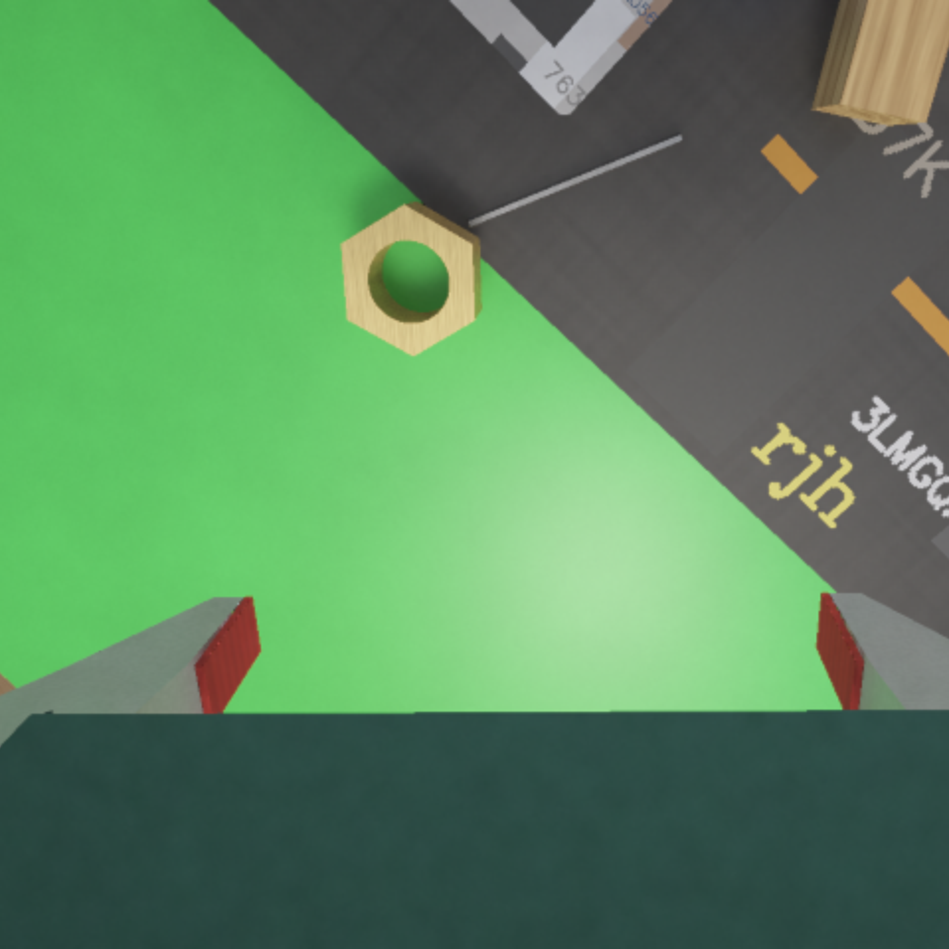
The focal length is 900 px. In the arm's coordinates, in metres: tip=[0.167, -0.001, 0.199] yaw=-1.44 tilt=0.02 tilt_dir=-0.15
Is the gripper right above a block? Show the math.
Block: pixel (886, 60)
Going straight down, the gripper lands at: (558, 402)
Offset right in the picture ≈ 0.090 m
Offset up in the picture ≈ 0.100 m
Picture right, in the arm's axes = (cos(yaw), sin(yaw)) = (cos(-1.44), sin(-1.44)) = (0.130, -0.991)
Picture up, in the arm's axes = (-sin(yaw), cos(yaw)) = (0.991, 0.130)
Move = offset right * picture right + offset up * picture up = 0.090 * (0.130, -0.991) + 0.100 * (0.991, 0.130) = (0.111, -0.076) m
Goal = tip + move = (0.167, -0.001) + (0.111, -0.076) = (0.278, -0.077) m
Length of the move = sqrt(0.111^2 + (-0.076)^2) = 0.135 m
Lined up (within 0.02 m)? 0.135 >= 0.02, so no
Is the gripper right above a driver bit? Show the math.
Driver bit: pixel (576, 180)
Going straight down, the gripper lands at: (558, 402)
Offset right in the picture ≈ 0.007 m
Offset up in the picture ≈ 0.071 m
Picture right, in the arm's axes = (cos(yaw), sin(yaw)) = (cos(-1.44), sin(-1.44)) = (0.130, -0.991)
Picture up, in the arm's axes = (-sin(yaw), cos(yaw)) = (0.991, 0.130)
Move = offset right * picture right + offset up * picture up = 0.007 * (0.130, -0.991) + 0.071 * (0.991, 0.130) = (0.071, 0.002) m
Goal = tip + move = (0.167, -0.001) + (0.071, 0.002) = (0.238, 0.001) m
Length of the move = sqrt(0.071^2 + 0.002^2) = 0.071 m
Lined up (within 0.02 m)? 0.071 >= 0.02, so no
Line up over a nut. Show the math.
Nut: pixel (380, 303)
Going straight down, the gripper lands at: (558, 402)
Offset right in the picture ≈ -0.053 m
Offset up in the picture ≈ 0.036 m
Picture right, in the arm's axes = (cos(yaw), sin(yaw)) = (cos(-1.44), sin(-1.44)) = (0.130, -0.991)
Picture up, in the arm's axes = (-sin(yaw), cos(yaw)) = (0.991, 0.130)
Move = offset right * picture right + offset up * picture up = -0.053 * (0.130, -0.991) + 0.036 * (0.991, 0.130) = (0.029, 0.057) m
Goal = tip + move = (0.167, -0.001) + (0.029, 0.057) = (0.196, 0.056) m
Length of the move = sqrt(0.029^2 + 0.057^2) = 0.064 m
Lined up to begin with (within 0.02 m)? 0.064 >= 0.02, so no
